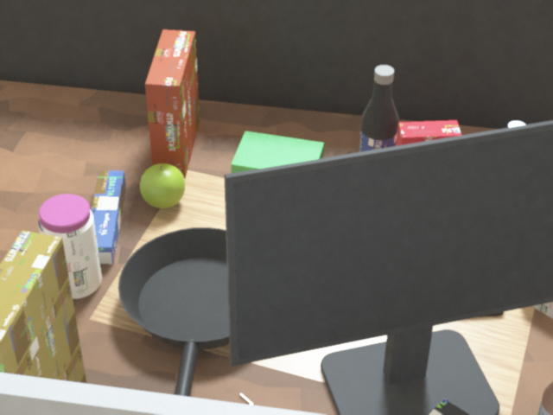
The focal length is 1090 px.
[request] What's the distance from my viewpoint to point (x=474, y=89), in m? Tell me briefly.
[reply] Approximately 1.97 meters.
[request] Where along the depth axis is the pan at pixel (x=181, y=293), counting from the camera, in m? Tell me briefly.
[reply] It's roughly 1.66 meters from the lens.
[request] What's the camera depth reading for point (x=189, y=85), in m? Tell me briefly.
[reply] 1.85 meters.
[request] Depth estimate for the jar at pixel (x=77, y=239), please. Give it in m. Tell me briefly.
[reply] It's roughly 1.58 meters from the lens.
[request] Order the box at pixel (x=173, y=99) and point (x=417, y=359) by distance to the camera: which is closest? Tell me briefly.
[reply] Going with point (x=417, y=359).
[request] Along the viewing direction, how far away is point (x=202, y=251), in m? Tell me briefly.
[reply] That's 1.72 meters.
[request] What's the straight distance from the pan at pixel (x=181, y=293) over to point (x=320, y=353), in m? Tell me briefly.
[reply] 0.24 meters
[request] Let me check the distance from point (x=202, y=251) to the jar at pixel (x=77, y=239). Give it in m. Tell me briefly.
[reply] About 0.22 meters.
